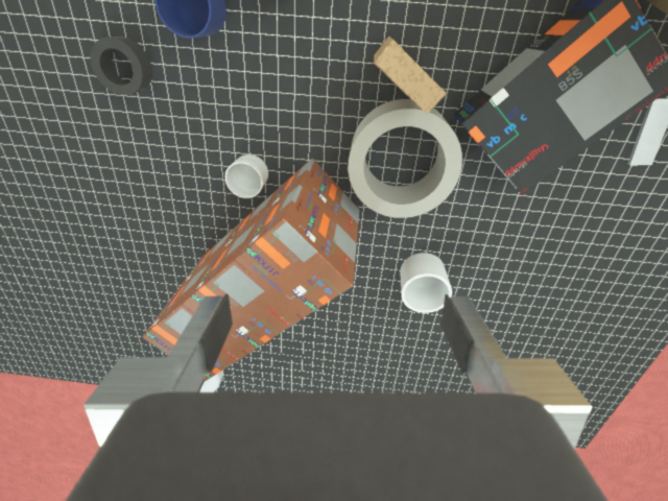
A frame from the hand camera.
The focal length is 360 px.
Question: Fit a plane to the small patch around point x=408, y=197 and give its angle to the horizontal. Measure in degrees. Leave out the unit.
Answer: 90

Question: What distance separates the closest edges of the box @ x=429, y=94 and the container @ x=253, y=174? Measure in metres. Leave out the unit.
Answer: 0.16

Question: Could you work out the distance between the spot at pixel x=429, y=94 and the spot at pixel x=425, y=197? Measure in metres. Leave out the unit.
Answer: 0.11

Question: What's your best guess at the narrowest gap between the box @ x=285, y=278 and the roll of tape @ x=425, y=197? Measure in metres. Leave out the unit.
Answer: 0.02

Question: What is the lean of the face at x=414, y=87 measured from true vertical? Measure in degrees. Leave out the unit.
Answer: 90

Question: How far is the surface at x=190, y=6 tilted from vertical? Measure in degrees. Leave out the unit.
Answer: 90

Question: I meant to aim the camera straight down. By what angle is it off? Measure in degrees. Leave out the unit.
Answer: 32

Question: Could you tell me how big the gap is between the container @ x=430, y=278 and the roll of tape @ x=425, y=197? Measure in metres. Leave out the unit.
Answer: 0.07

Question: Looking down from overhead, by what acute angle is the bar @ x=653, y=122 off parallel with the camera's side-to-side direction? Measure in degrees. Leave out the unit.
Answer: 86

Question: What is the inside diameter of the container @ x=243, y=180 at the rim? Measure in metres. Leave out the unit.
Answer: 0.04

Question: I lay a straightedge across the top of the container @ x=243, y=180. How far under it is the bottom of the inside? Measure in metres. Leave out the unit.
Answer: 0.02

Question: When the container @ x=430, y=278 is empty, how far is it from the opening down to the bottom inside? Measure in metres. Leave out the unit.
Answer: 0.04

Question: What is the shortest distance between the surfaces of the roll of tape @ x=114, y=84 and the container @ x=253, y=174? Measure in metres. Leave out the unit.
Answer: 0.11

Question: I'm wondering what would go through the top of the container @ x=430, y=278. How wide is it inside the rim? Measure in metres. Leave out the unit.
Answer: 0.05

